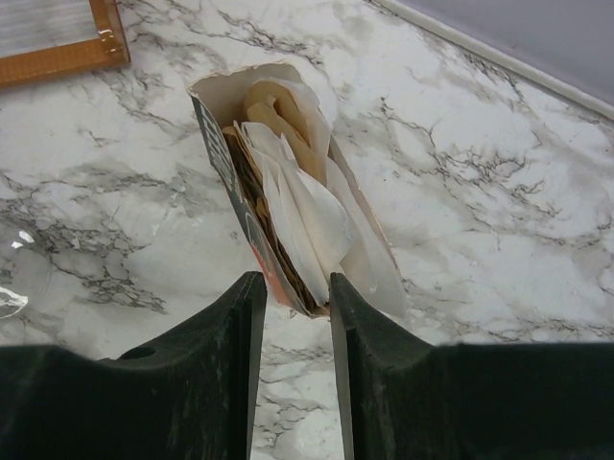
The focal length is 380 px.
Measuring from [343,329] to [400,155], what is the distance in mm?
277

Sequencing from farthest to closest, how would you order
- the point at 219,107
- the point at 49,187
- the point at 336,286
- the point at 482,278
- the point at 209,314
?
the point at 482,278
the point at 49,187
the point at 219,107
the point at 336,286
the point at 209,314

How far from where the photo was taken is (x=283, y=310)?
316mm

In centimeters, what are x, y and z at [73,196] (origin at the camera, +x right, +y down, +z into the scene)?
(-19.3, -2.9, 30.4)

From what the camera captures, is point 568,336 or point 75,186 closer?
point 75,186

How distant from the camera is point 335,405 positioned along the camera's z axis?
31.6 cm

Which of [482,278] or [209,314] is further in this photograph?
[482,278]

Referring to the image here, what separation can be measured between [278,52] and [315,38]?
0.118ft

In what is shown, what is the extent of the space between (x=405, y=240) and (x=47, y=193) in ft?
0.991

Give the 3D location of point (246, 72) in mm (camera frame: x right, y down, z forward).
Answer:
(-33, -84, 195)

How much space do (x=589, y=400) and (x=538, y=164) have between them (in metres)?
0.386

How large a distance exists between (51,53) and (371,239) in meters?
0.297

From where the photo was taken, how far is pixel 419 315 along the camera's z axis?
12.97 inches

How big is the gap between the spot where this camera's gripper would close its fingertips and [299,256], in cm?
1.3

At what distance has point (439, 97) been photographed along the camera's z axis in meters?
0.348

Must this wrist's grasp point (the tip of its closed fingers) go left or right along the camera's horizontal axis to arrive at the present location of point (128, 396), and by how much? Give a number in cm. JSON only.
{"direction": "left", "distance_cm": 1.7}

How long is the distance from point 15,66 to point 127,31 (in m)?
0.089

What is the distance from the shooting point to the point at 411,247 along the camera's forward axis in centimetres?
33.3

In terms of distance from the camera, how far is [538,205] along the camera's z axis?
350 millimetres

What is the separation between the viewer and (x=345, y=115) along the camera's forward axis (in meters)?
0.336

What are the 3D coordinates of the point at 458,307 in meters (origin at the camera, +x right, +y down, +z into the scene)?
(0.132, 0.066, 0.334)

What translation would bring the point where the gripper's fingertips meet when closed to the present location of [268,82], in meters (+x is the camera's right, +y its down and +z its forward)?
(-0.014, -0.089, 0.026)

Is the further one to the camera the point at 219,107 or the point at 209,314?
the point at 219,107

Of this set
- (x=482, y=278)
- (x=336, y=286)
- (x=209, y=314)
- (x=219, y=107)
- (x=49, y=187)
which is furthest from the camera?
(x=482, y=278)

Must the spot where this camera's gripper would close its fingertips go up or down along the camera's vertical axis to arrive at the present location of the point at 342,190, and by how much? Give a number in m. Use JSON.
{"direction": "up", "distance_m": 0.038}

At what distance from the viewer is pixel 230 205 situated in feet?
1.043

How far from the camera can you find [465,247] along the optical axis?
1.112 ft
